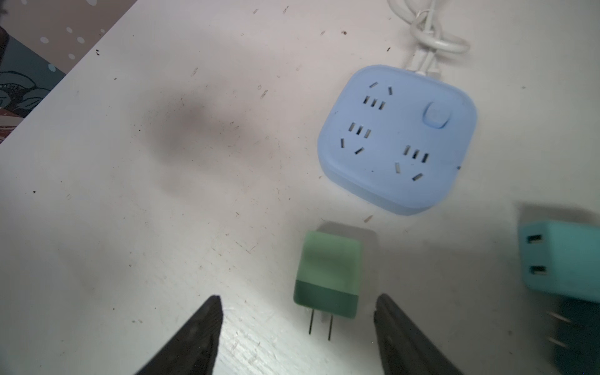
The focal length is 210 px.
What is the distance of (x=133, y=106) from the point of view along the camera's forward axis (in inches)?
9.91

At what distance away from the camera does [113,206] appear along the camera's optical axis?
0.698ft

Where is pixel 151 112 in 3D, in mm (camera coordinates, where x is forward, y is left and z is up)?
(244, 171, 78)

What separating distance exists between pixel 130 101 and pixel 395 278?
0.334m

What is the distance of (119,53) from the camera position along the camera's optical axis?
28.8 centimetres

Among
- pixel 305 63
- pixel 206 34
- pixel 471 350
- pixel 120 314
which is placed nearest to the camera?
pixel 471 350

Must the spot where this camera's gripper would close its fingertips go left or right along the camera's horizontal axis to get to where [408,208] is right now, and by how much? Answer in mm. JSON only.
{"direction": "right", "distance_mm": 75}

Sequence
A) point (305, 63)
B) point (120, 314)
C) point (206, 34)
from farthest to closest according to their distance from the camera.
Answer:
point (206, 34) → point (305, 63) → point (120, 314)

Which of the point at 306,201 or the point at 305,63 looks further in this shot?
the point at 305,63

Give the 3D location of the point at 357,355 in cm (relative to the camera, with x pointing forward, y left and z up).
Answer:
(14.3, -4.0, -10.9)

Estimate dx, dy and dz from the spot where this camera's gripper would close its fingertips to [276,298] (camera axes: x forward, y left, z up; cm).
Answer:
(6.8, 1.7, -3.2)

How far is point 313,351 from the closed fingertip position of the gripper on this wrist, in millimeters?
81

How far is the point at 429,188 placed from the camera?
0.140 m

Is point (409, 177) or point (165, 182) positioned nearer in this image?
point (409, 177)

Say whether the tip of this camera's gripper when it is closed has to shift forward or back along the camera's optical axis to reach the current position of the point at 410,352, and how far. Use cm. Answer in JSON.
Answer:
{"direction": "back", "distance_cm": 2.9}

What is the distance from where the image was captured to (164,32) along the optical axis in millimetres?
286

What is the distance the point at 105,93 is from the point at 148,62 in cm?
6.5

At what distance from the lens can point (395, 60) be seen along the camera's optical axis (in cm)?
21.1

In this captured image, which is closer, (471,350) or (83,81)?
(471,350)

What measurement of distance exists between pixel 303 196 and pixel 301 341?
102 millimetres

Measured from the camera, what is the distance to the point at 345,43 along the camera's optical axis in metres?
0.228

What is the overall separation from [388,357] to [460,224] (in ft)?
0.393

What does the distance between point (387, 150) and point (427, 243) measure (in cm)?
7.2

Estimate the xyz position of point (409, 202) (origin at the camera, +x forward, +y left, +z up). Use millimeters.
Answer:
(140, -74, -12)

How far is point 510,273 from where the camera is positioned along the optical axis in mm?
143

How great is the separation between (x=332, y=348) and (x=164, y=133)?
0.815 feet

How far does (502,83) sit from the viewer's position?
0.185 meters
